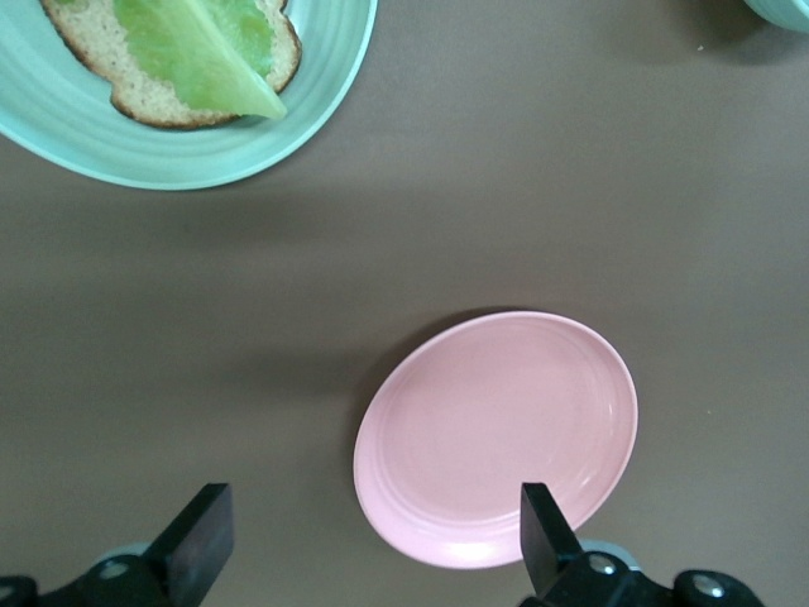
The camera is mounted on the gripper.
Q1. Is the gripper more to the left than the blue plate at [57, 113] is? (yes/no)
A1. No

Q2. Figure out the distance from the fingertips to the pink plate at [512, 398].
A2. My estimate: 19.3 centimeters.

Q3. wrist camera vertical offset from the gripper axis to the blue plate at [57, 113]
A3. Jog 14.7 centimeters up.

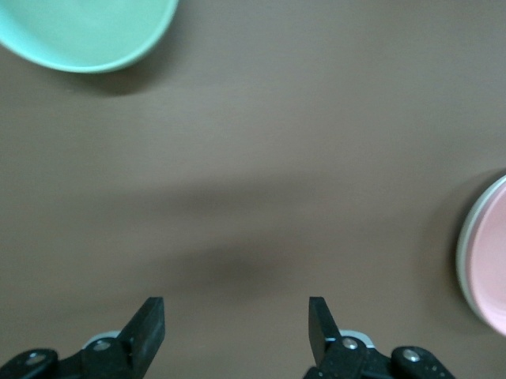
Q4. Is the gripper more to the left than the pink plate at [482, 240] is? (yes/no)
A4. Yes

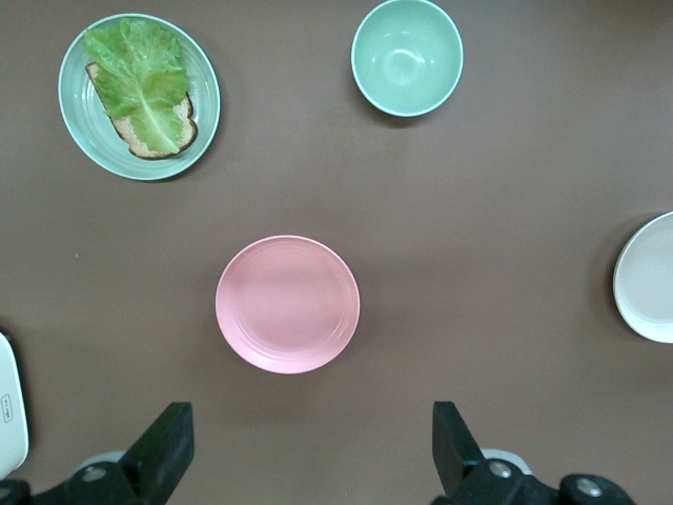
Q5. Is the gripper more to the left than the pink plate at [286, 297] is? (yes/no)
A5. No

